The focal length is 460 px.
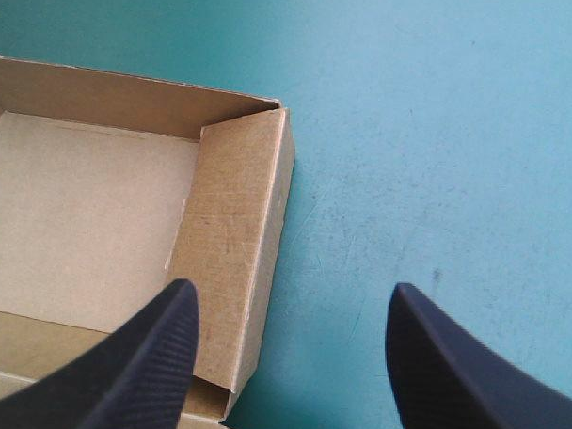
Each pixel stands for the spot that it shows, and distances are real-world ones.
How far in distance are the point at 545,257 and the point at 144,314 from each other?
0.365 metres

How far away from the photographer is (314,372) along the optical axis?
0.372 meters

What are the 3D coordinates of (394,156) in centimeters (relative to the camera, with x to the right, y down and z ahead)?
(9.4, -5.0, 40.2)

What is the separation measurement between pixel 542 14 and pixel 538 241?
8.12 inches

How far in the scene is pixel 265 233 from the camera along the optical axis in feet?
0.939

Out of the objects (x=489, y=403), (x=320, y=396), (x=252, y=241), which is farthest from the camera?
(x=320, y=396)

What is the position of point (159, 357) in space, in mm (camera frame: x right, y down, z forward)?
(-25, 28, 92)

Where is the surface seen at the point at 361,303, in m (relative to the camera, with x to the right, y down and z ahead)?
(0.061, 0.072, 0.381)

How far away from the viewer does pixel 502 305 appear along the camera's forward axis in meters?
0.372

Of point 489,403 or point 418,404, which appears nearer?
point 489,403

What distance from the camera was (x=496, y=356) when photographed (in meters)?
0.087

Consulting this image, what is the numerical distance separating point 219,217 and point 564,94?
31.5 centimetres

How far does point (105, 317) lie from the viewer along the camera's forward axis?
0.384 meters

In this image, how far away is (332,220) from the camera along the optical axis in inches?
15.57

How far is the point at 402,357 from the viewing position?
4.28 inches

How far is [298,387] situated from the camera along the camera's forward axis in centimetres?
37.1

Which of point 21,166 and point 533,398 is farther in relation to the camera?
point 21,166

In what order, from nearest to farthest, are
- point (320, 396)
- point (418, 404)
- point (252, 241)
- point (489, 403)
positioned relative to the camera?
point (489, 403) → point (418, 404) → point (252, 241) → point (320, 396)

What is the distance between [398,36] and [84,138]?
30.1 cm

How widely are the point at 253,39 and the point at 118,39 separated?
0.132m

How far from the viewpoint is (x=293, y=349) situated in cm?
37.6

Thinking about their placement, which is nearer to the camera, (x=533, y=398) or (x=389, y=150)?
(x=533, y=398)

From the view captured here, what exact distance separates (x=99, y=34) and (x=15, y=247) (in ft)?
0.701
